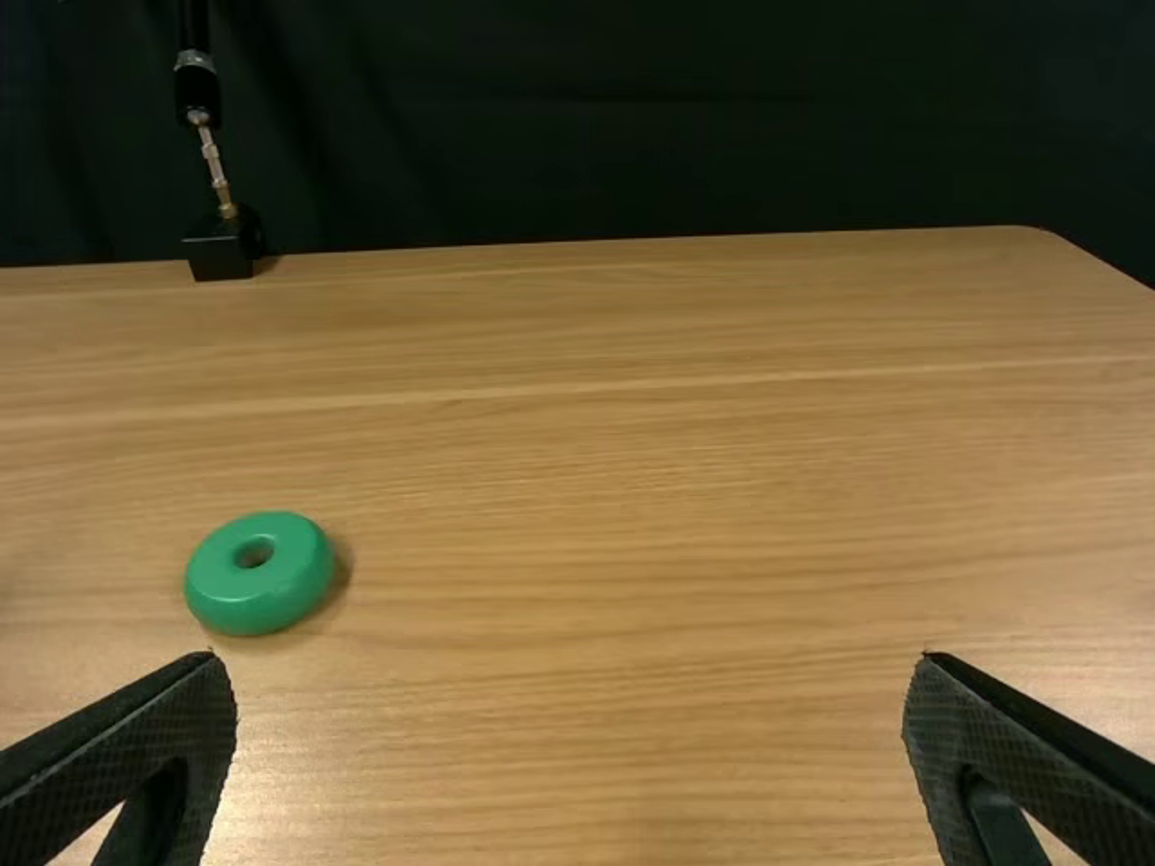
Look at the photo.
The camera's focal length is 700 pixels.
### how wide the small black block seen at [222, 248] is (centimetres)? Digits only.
6.7

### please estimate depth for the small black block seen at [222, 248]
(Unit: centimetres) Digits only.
54.4

